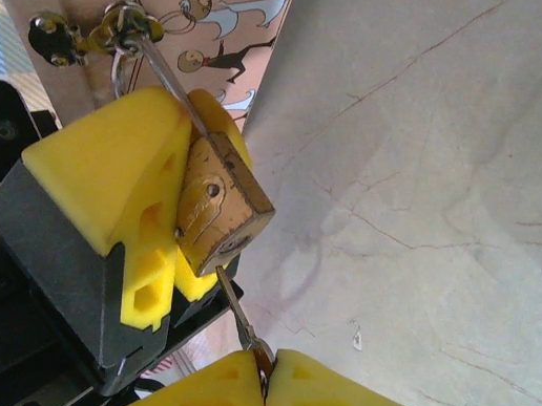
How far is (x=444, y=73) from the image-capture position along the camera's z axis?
10.8 cm

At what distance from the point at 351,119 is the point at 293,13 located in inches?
2.15

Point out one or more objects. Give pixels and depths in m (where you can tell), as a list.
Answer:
- key [246,328]
- padlock [225,208]: 0.099 m

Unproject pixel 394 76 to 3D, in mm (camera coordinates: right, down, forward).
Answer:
(36, -37, 124)

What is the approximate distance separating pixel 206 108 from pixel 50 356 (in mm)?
90

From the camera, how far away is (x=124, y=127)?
0.097 meters

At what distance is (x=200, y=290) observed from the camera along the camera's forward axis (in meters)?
0.130

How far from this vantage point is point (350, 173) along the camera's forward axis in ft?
0.493

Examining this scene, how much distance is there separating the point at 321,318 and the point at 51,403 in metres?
0.113

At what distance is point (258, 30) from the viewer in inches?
5.67

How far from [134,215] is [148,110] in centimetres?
2.6

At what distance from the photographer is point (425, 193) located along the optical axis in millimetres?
120

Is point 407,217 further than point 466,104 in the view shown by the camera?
Yes

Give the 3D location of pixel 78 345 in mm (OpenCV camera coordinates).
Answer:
(-59, 44, 122)

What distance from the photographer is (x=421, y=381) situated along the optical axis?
5.25 inches

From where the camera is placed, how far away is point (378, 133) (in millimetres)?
134

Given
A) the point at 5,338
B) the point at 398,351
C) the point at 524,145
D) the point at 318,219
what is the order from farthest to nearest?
1. the point at 318,219
2. the point at 398,351
3. the point at 5,338
4. the point at 524,145

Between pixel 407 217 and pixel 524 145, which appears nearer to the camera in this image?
pixel 524 145
